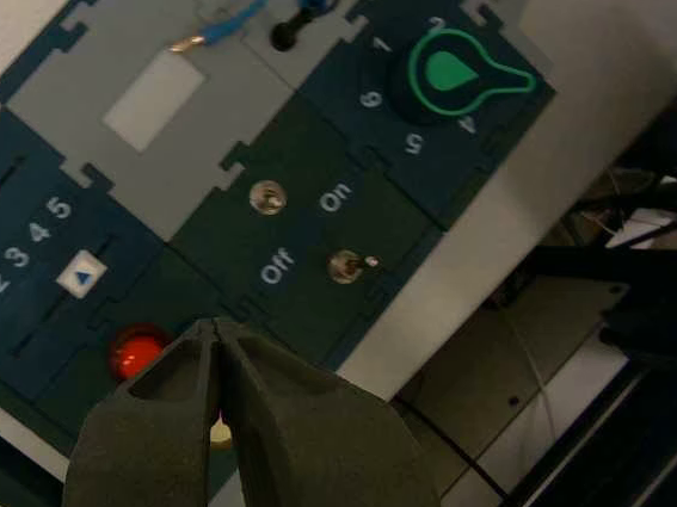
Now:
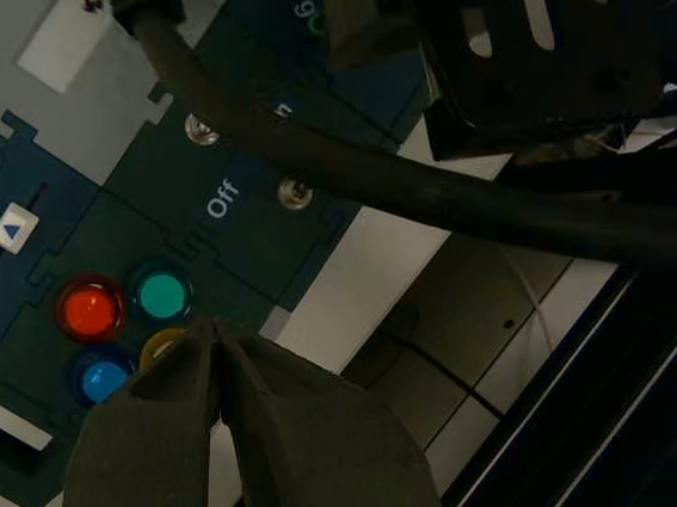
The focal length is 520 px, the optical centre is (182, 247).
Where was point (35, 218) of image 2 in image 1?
[103, 267]
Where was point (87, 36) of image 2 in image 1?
[170, 102]
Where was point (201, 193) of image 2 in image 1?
[257, 259]
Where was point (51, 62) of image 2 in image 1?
[134, 122]
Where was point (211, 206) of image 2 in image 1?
[266, 273]
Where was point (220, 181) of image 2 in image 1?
[276, 250]
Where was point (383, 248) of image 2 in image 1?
[408, 320]
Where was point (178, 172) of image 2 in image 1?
[239, 237]
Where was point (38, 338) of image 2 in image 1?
[89, 380]
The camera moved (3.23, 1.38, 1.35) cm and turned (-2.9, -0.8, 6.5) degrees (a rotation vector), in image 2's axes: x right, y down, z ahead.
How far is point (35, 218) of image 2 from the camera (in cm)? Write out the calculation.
Match in image 1: (103, 267)
Lens distortion: small
Corrected for the turn = (103, 267) rotated by (2.9, 0.8, -6.5) degrees = (112, 249)
Parallax in x = 112 − 35 = 77 px
Pixels from centre = 112 − 182 = -70 px
Depth = (focal length × move right − pixels from centre × move ahead) / parallax = (520 × 3.23 − (-70) × 1.35) / 77 = (1679.6 − (-94.5)) / 77 = 1774.1 / 77 = 23.0 cm
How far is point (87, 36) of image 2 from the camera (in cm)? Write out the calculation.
Match in image 1: (170, 102)
Lens distortion: small
Corrected for the turn = (170, 102) rotated by (2.9, 0.8, -6.5) degrees = (159, 75)
Parallax in x = 159 − 87 = 72 px
Pixels from centre = 159 − 182 = -23 px
Depth = (focal length × move right − pixels from centre × move ahead) / parallax = (520 × 3.23 − (-23) × 1.35) / 72 = (1679.6 − (-31.05)) / 72 = 1710.65 / 72 = 23.8 cm
